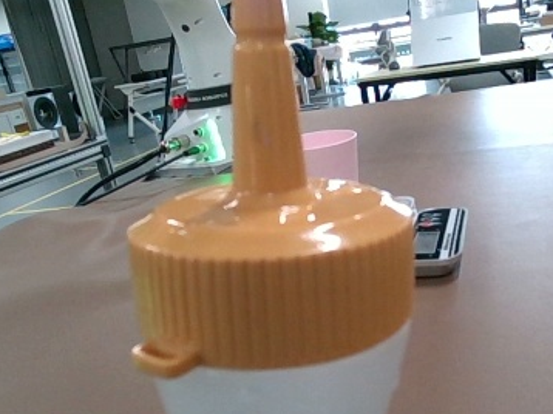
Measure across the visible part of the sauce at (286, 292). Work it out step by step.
Actual size ≈ 4.5 cm
Endpoints: (135, 292), (413, 292)
Apparent size = 413 − 135 = 278 px
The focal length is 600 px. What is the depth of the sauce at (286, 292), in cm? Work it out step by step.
Depth = focal length × actual size ÷ apparent size = 600 × 4.5 ÷ 278 = 9.7 cm
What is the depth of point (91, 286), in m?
0.620
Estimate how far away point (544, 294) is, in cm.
45.9
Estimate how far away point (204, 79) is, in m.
1.096
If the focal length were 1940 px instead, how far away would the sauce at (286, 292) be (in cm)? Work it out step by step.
Depth = focal length × actual size ÷ apparent size = 1940 × 4.5 ÷ 278 = 31.4 cm
